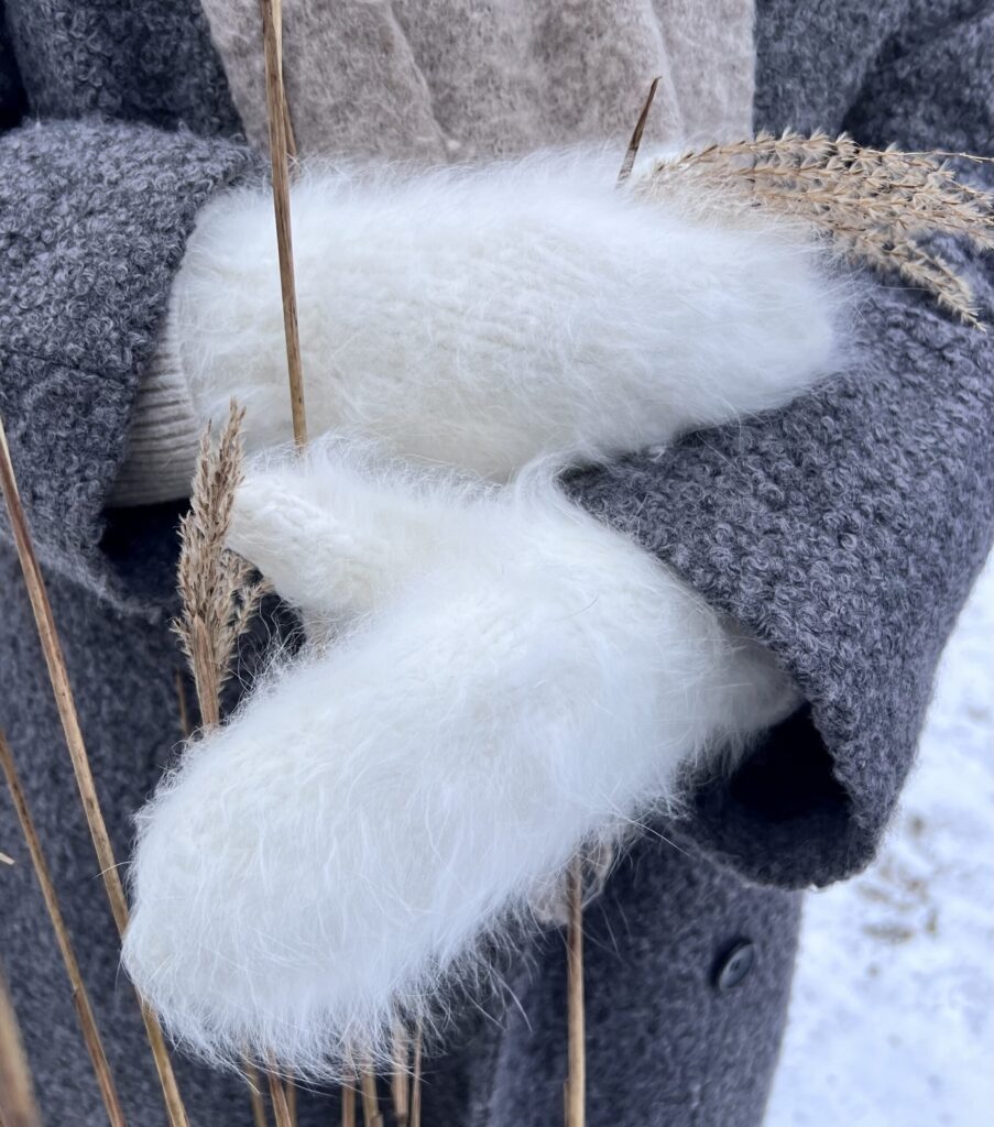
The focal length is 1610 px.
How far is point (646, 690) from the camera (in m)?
0.55
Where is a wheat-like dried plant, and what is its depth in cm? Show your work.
Pixel: (214, 569)
Edges: (208, 724), (231, 403)
Size in pixels = √((231 - 208)² + (724 - 403)²) = 322 px
True size ≈ 10.3 cm
Depth = focal length × true size / size in pixels = 1610 × 10.3 / 322 = 51.5 cm
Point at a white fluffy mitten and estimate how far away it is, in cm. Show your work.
Pixel: (480, 317)
Edges: (164, 339), (836, 299)
Size in pixels = √((836 - 164)² + (339 - 299)²) = 673 px
True size ≈ 24.3 cm
Depth = focal length × true size / size in pixels = 1610 × 24.3 / 673 = 58.1 cm
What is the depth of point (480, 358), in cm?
57.3
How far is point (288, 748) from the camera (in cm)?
51.5
